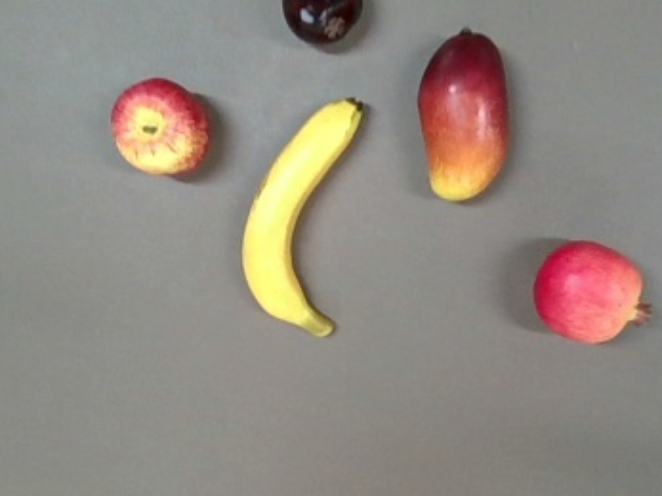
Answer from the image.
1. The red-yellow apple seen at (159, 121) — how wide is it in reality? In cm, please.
7.2cm.
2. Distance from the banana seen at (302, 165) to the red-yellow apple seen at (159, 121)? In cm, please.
11.2cm.
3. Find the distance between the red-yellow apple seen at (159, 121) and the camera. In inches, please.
21.7in.
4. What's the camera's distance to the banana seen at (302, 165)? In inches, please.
22.8in.
